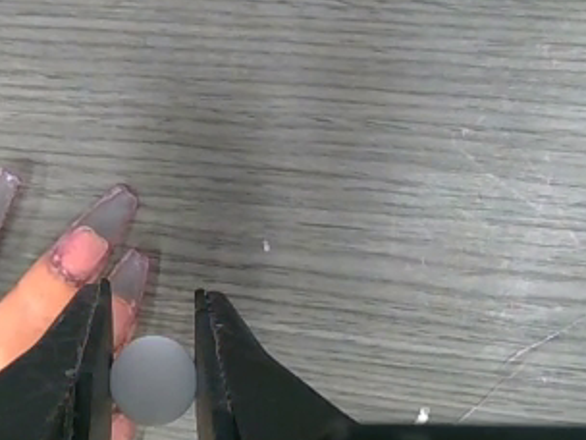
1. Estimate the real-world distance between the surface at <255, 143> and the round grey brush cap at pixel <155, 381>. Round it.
Just about 6 centimetres.
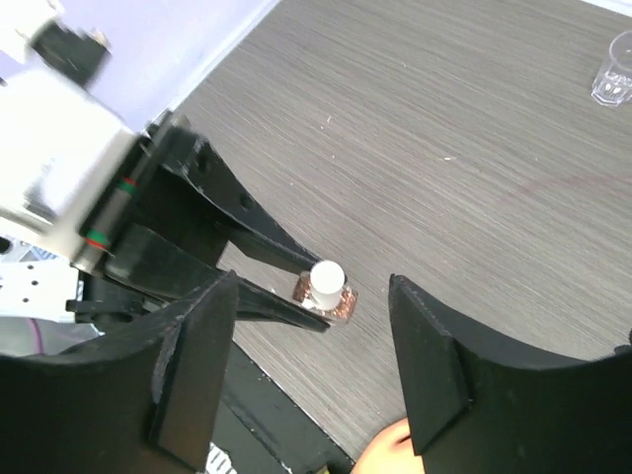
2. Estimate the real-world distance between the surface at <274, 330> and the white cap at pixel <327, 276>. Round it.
Just about 35 centimetres.
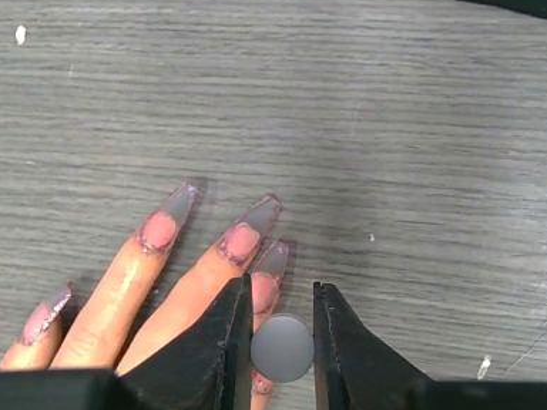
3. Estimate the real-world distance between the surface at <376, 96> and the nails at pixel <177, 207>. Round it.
Just about 7 centimetres.
